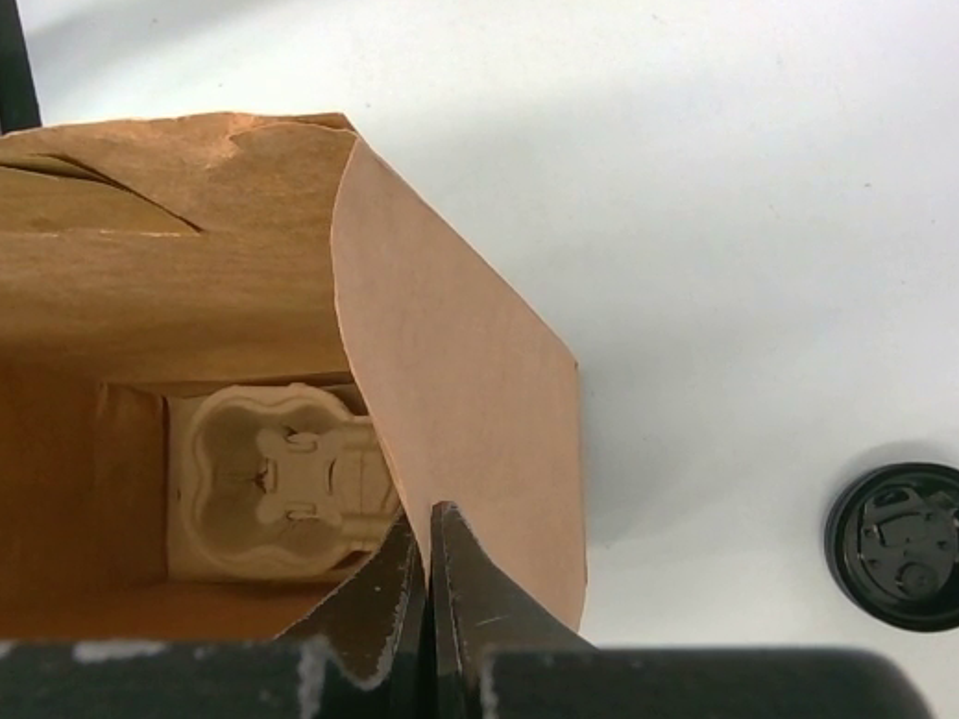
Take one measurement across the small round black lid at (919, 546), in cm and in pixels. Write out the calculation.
Actual span: about 9.1 cm
Opposite edges: (919, 463), (919, 631)
Span in pixels = 631 - 463 = 168 px
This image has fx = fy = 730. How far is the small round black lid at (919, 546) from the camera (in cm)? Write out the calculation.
Distance = focal length * actual span / span in pixels = 730 * 9.1 / 168 = 39.5 cm
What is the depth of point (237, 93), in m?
0.473
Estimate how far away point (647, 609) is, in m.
0.423
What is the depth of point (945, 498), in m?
0.393
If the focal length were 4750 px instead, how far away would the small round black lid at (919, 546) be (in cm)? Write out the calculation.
Distance = focal length * actual span / span in pixels = 4750 * 9.1 / 168 = 257.3 cm
